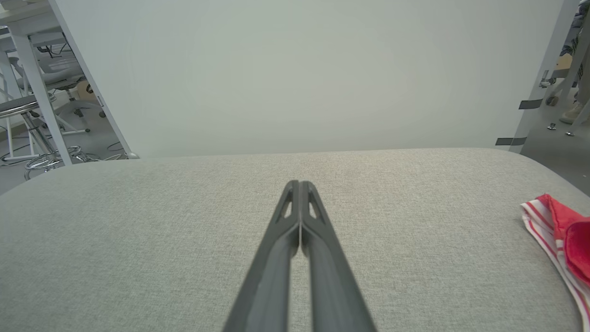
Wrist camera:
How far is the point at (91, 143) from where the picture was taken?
1806 mm
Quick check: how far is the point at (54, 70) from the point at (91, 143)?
785 mm
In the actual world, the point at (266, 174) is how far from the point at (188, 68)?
443 mm
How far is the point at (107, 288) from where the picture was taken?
236 mm
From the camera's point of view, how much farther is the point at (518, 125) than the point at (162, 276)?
306 mm
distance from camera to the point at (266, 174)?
393 mm
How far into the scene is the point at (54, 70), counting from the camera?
1886 mm
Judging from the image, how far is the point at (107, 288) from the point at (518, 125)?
823 mm
